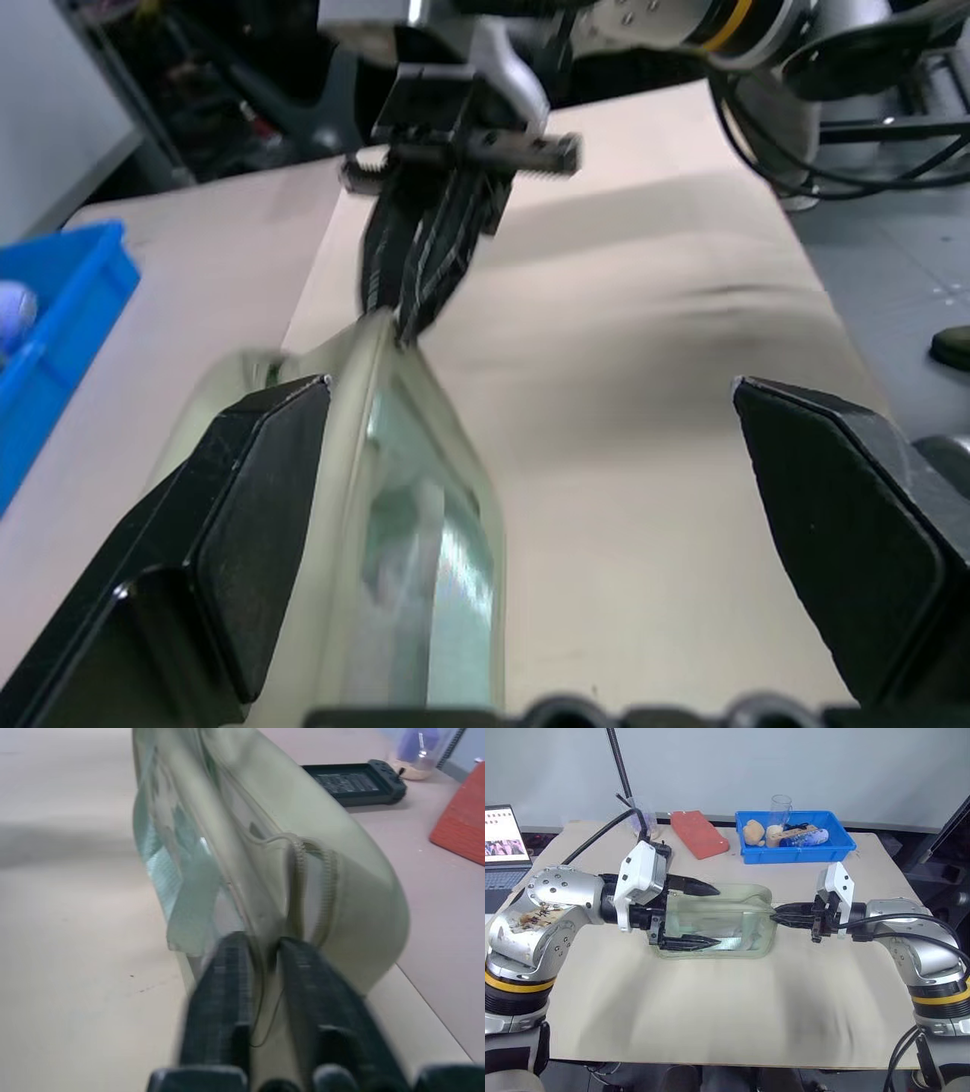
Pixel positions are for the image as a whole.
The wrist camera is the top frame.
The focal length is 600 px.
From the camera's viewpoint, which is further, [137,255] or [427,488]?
[137,255]

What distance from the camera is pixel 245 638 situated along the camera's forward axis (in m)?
0.068

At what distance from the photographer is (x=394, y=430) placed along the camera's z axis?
188 mm

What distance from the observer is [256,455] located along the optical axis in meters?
0.072

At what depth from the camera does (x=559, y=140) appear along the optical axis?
0.210 meters

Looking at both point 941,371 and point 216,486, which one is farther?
point 941,371

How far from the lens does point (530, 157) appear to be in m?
0.210

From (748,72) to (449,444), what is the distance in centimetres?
24.7

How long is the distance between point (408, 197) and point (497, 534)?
0.169 metres

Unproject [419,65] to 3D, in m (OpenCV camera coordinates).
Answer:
(-0.023, -0.110, 0.214)

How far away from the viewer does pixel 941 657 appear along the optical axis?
0.061 m

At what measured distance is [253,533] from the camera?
0.231ft

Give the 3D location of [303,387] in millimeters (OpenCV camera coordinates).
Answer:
(-28, 3, 93)

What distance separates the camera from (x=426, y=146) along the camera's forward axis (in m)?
0.209

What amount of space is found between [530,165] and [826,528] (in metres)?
0.167

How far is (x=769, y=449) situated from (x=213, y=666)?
0.269 ft

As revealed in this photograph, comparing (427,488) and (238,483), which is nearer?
(238,483)
